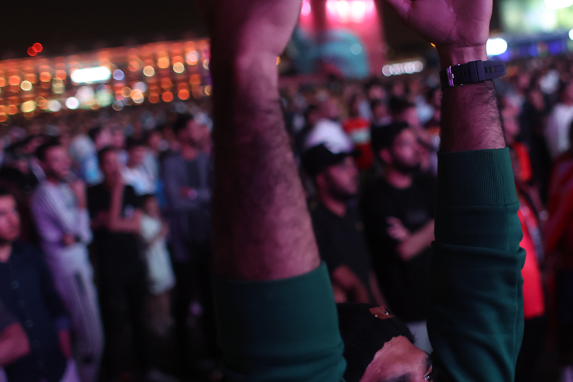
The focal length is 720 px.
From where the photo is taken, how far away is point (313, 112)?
336 inches

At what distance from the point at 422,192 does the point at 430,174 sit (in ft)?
0.88

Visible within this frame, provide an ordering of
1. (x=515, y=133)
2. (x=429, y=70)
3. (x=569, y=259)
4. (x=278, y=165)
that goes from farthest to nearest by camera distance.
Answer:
(x=429, y=70), (x=515, y=133), (x=569, y=259), (x=278, y=165)

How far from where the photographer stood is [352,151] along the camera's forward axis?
25.4ft

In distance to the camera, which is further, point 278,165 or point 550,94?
point 550,94

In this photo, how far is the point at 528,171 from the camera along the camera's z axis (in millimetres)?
5353

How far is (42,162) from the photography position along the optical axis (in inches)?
230

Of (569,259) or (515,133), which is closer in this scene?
(569,259)

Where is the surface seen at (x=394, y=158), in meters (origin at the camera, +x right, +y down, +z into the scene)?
(0.63, -0.19, 4.13)

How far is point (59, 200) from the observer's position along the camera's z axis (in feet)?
18.8

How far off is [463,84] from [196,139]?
19.4ft

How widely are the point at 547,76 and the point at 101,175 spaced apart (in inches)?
549

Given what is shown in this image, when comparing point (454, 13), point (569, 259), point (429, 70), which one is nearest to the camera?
point (454, 13)

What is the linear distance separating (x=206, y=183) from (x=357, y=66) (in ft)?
199

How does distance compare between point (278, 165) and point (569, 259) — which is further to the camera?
point (569, 259)

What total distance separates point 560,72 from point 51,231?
19.7 m

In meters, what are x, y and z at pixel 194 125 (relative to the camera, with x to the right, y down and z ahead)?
(-0.88, -0.64, 7.30)

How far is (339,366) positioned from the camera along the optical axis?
34.1 inches

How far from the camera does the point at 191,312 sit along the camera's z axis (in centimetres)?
786

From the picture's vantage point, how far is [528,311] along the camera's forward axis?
4001 millimetres

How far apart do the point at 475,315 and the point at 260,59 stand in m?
0.88

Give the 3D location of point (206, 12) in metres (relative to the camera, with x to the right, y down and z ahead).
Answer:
(-0.09, -0.21, 0.87)

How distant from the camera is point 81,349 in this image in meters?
5.70
